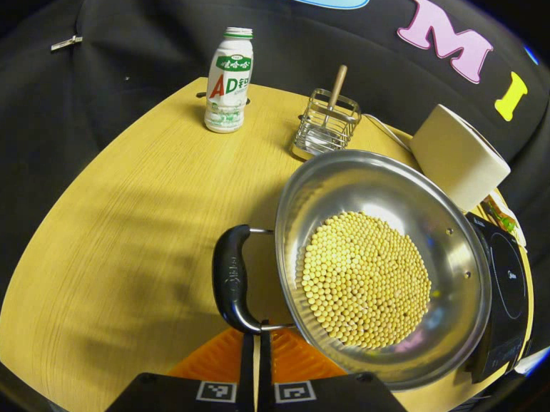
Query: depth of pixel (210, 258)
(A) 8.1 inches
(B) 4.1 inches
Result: (A)
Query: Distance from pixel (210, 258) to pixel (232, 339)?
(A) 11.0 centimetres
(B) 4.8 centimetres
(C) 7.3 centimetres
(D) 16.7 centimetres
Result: (A)
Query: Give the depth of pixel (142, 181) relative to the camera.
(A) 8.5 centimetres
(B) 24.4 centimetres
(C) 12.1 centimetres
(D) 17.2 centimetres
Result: (B)
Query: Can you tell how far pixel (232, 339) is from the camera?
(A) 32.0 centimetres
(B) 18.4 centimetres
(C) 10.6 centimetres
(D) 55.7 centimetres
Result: (C)
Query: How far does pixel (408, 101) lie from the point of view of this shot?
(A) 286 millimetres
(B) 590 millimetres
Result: (B)
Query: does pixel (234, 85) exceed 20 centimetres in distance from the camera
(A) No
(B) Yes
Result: (B)
